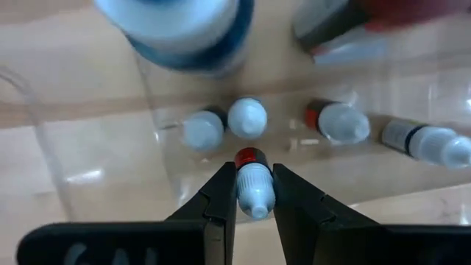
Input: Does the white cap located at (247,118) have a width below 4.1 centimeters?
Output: Yes
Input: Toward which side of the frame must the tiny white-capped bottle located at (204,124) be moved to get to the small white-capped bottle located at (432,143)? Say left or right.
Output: right
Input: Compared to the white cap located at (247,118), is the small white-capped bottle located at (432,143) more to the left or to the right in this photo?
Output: right
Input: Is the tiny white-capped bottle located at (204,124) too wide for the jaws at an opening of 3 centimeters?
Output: No
